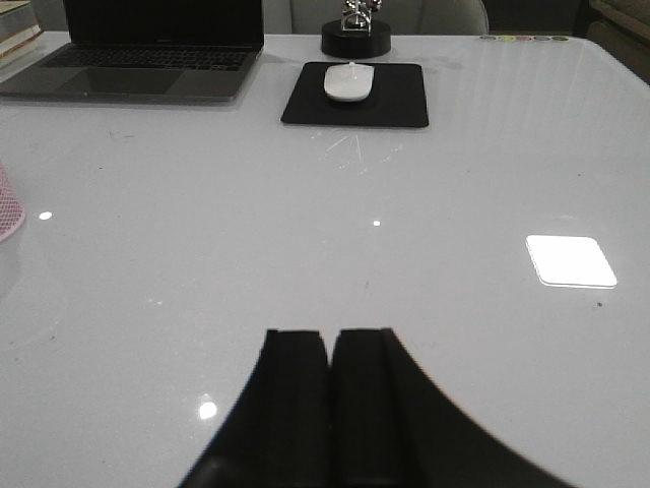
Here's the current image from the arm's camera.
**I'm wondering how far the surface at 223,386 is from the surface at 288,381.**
A string stretched from the surface at 288,381 to the surface at 223,386 would measure 20.2cm.

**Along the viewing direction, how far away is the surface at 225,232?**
From the lens, the surface at 225,232 is about 39.5cm away.

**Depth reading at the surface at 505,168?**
The surface at 505,168 is at a depth of 47.1cm.

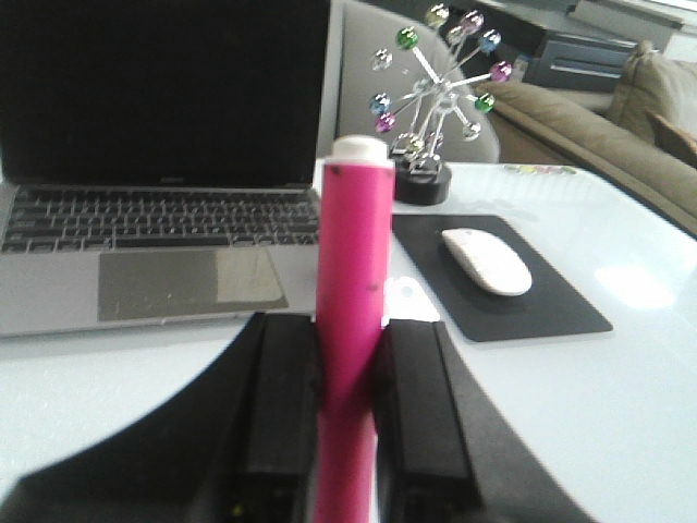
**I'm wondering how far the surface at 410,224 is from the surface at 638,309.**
A string stretched from the surface at 638,309 to the surface at 410,224 would measure 24.6cm.

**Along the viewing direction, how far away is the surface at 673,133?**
From the lens, the surface at 673,133 is about 124.7cm away.

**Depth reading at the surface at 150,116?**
The surface at 150,116 is at a depth of 51.3cm.

